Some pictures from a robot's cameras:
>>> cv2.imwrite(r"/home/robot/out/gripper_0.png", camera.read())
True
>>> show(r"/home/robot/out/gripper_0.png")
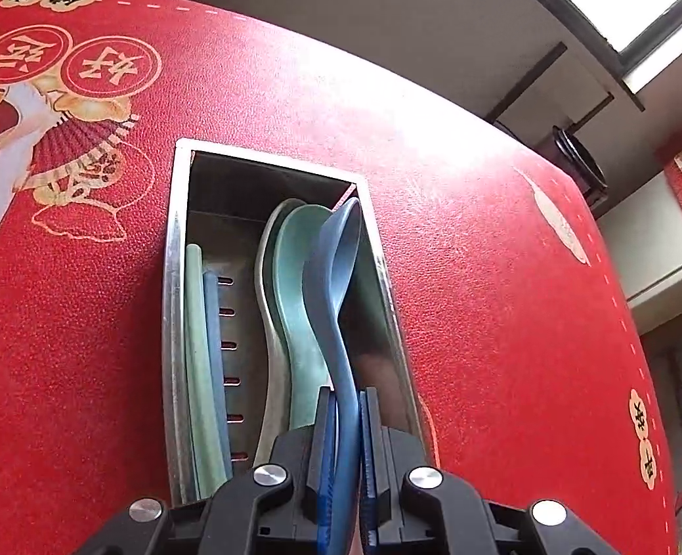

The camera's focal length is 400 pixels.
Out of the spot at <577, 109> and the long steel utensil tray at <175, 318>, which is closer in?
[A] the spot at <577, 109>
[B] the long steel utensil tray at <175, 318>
[B] the long steel utensil tray at <175, 318>
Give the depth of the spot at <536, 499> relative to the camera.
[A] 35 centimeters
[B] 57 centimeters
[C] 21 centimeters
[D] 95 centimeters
[C] 21 centimeters
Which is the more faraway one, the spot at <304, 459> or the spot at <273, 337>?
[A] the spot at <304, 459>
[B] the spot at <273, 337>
[B] the spot at <273, 337>
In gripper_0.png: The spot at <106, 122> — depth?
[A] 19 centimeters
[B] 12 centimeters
[A] 19 centimeters
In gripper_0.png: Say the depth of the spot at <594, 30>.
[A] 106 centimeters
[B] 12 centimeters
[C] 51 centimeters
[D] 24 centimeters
[A] 106 centimeters
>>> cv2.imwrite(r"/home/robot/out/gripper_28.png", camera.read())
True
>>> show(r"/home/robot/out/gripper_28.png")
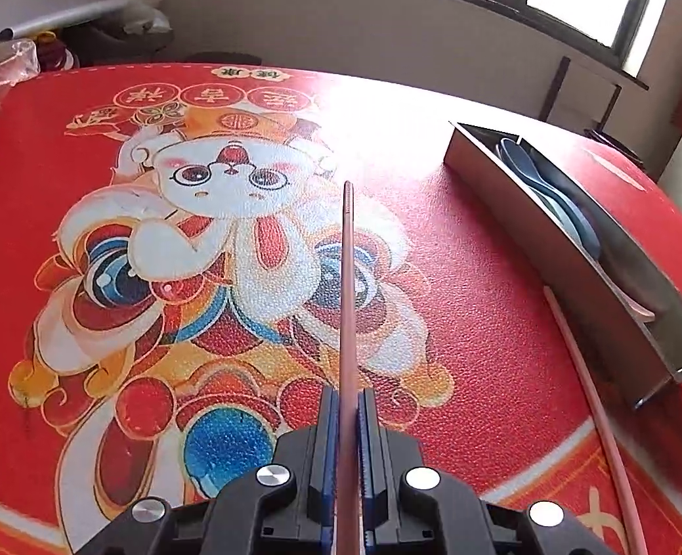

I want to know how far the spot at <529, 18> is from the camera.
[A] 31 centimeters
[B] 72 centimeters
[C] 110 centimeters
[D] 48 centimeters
[C] 110 centimeters
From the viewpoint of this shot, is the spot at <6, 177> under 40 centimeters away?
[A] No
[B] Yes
[B] Yes
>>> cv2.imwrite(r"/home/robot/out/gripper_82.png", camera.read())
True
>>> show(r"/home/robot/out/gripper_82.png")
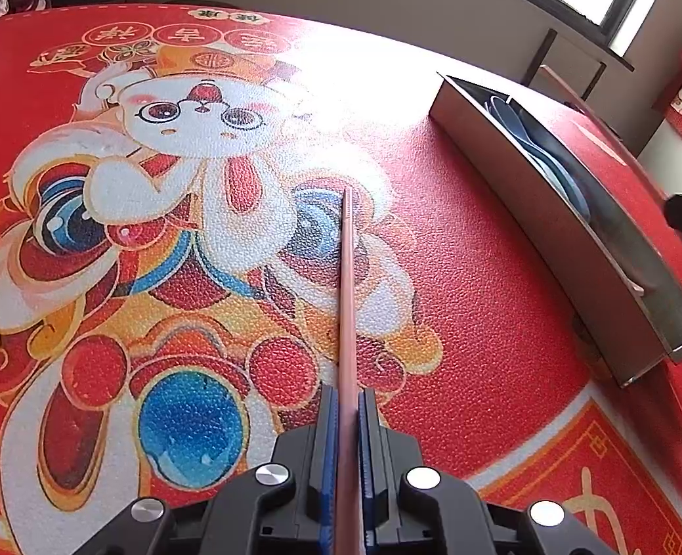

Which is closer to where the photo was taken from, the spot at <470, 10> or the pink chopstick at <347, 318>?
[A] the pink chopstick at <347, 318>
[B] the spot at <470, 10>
[A] the pink chopstick at <347, 318>
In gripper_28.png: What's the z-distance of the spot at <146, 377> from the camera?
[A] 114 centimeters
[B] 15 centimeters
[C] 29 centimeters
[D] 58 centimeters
[B] 15 centimeters
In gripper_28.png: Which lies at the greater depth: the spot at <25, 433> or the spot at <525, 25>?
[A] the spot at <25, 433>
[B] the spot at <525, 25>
[B] the spot at <525, 25>
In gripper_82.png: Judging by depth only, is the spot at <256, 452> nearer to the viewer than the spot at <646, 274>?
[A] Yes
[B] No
[A] Yes
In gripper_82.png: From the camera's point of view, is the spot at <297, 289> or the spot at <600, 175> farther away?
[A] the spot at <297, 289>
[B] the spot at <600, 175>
[B] the spot at <600, 175>
